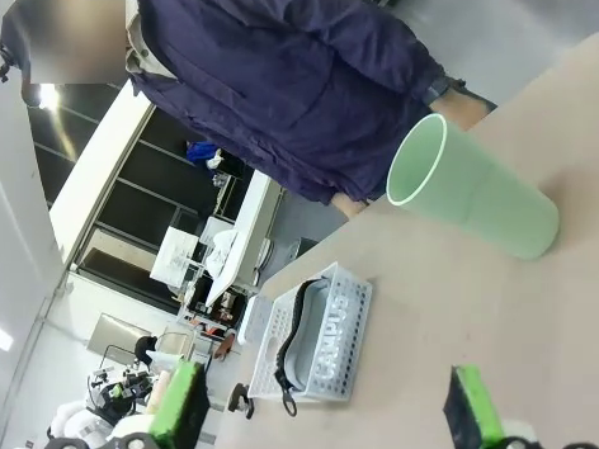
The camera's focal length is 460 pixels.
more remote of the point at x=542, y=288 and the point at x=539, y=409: the point at x=542, y=288
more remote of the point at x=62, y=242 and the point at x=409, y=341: the point at x=62, y=242
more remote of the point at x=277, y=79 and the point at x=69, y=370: the point at x=69, y=370
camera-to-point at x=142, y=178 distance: 5.524 m
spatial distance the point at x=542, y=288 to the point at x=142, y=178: 5.626 m
